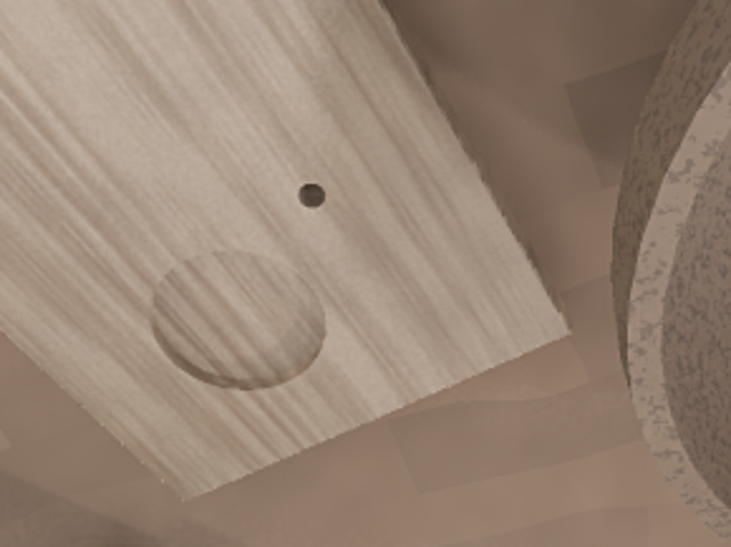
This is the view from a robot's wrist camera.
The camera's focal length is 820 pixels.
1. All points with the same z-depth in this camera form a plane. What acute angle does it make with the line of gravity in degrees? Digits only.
56
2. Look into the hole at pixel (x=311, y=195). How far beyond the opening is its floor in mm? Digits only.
8
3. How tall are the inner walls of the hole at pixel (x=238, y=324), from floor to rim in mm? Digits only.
3
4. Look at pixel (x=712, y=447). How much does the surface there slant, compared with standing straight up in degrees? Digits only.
9
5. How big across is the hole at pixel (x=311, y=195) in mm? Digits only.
5
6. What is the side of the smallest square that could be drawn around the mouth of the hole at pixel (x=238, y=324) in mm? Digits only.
32
